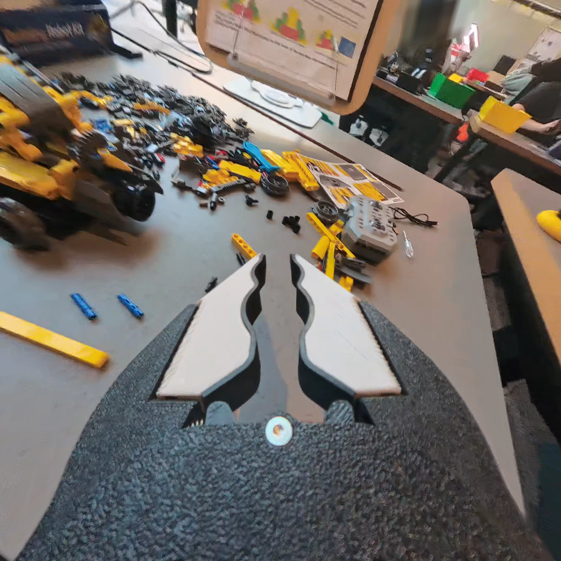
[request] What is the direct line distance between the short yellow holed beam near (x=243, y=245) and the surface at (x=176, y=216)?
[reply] It comes to 3.0 inches.
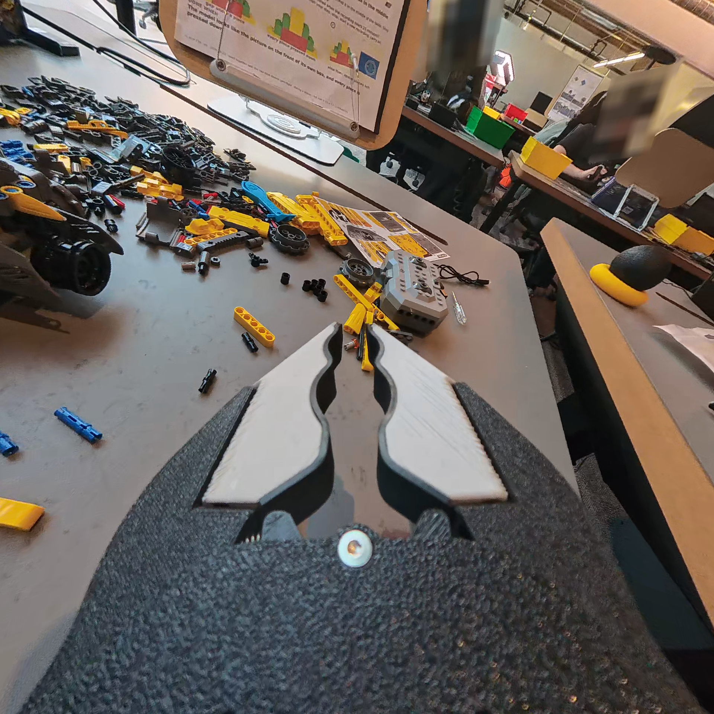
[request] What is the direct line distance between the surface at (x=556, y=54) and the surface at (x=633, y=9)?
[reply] It comes to 38.0 inches.
